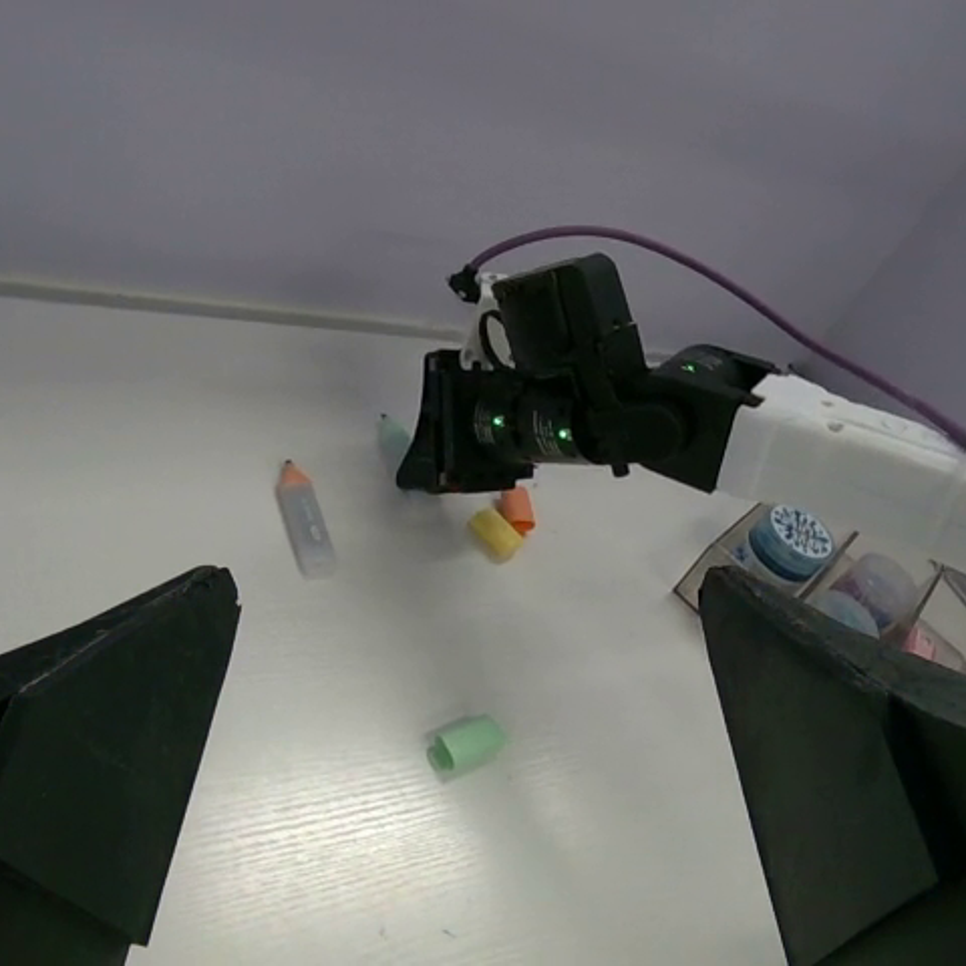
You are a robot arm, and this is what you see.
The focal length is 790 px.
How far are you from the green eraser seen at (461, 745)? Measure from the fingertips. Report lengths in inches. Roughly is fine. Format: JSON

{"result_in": 14}

